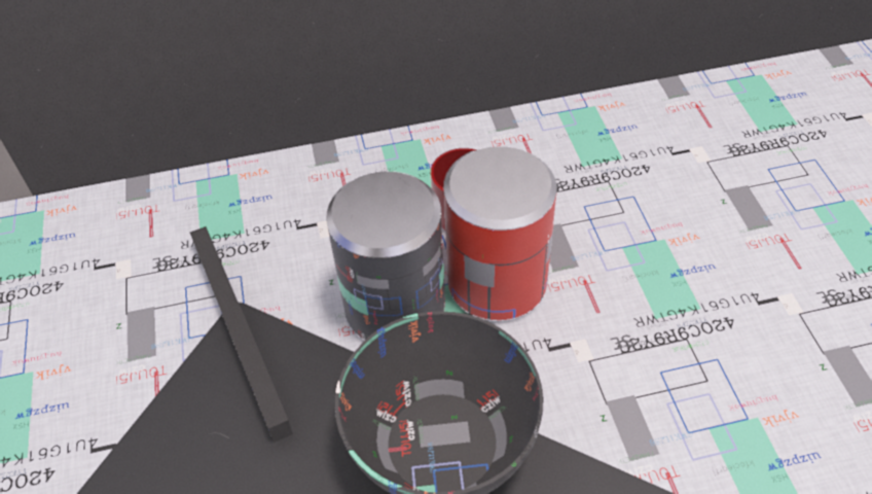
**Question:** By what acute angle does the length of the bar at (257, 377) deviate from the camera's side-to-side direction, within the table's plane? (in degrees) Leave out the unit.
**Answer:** 64

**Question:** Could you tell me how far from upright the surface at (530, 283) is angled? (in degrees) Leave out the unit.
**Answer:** 0

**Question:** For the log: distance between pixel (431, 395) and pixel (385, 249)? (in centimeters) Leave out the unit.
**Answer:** 11.6

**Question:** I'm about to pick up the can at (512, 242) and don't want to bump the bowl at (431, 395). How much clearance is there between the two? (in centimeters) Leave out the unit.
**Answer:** 3.8

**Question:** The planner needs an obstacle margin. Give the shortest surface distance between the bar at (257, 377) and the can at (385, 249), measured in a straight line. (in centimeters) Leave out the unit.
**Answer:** 6.6

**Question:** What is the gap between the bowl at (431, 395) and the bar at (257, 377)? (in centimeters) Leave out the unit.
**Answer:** 4.6

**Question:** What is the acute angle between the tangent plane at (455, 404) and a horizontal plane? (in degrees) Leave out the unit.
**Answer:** 0

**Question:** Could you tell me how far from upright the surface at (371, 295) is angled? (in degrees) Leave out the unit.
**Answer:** 0

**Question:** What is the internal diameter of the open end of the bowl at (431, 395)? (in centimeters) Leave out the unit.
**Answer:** 12.1

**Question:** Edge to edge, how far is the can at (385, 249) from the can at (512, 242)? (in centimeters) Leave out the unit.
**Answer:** 0.5

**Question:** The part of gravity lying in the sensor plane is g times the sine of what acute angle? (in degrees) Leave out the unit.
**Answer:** 39

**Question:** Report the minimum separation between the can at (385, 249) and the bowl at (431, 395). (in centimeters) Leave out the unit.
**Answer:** 1.6

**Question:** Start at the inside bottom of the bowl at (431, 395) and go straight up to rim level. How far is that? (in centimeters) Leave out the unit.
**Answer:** 5.9

